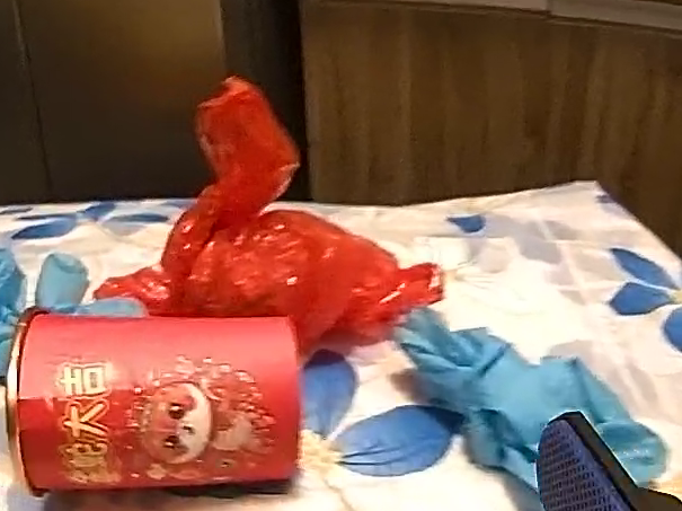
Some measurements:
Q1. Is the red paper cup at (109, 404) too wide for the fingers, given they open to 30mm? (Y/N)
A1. Y.

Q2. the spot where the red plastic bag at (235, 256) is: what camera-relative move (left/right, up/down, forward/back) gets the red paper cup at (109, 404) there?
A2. 31mm right, then 38mm up, then 81mm forward.

